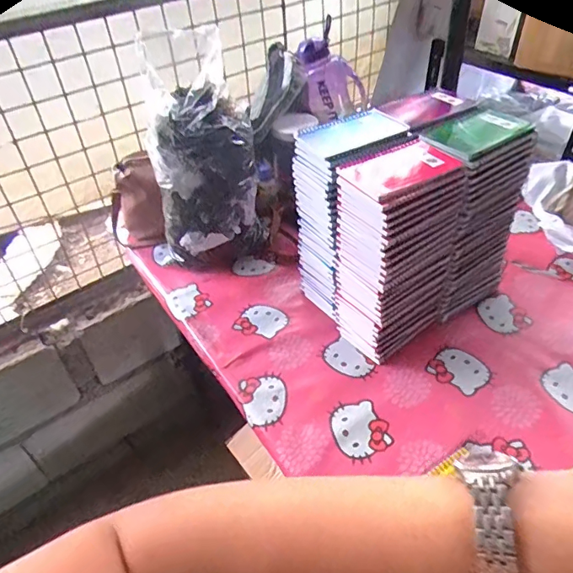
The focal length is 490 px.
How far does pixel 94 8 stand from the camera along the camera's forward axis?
0.850 meters

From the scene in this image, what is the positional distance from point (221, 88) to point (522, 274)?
59.0cm

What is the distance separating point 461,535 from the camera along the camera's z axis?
20.3 cm

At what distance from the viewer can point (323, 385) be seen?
696 mm

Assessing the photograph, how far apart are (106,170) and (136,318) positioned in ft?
1.140

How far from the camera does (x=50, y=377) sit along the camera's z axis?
1.094 m

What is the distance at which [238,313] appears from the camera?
819 mm

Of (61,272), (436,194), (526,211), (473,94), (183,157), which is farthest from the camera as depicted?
(61,272)

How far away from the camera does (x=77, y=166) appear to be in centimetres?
97.2

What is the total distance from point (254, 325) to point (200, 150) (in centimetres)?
29.2

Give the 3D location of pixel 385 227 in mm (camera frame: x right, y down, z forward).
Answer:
(114, -68, 560)

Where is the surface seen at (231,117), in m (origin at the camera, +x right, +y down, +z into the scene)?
(-0.090, -0.277, 0.799)

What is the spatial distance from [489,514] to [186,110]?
0.651 metres

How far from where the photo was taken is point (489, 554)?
7.68 inches

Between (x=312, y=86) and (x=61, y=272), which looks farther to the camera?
(x=61, y=272)

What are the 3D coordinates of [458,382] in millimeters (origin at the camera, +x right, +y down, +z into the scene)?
(242, 134, 685)

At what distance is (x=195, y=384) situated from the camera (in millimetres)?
1390

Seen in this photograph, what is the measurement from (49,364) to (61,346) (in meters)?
0.046

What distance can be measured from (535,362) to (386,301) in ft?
0.816

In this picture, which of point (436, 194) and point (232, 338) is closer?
point (436, 194)

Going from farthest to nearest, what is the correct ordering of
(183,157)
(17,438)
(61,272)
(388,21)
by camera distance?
(61,272) > (388,21) > (17,438) > (183,157)

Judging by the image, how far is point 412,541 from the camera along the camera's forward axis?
0.209 meters

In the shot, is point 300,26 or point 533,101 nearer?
point 300,26
